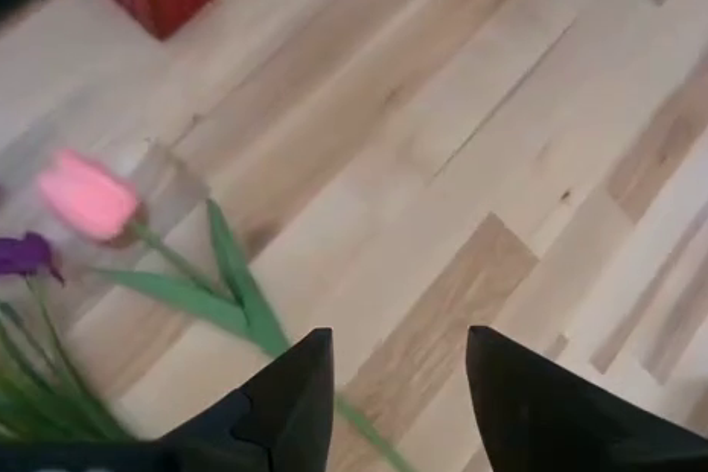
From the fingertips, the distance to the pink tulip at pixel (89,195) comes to 20 cm.
